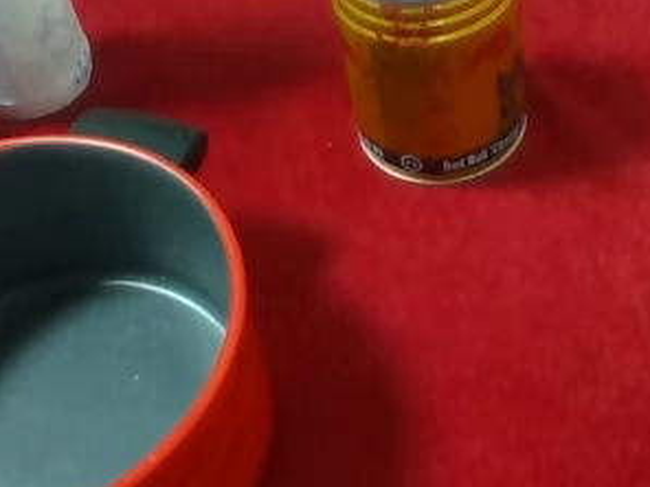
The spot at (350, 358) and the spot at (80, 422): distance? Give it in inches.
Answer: 3.5
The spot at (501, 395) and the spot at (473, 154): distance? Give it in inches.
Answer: 3.7
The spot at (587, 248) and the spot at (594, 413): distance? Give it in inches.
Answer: 2.6
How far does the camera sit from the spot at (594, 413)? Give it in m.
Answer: 0.420
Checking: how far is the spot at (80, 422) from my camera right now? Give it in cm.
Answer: 44.4
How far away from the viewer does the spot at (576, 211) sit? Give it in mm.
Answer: 472
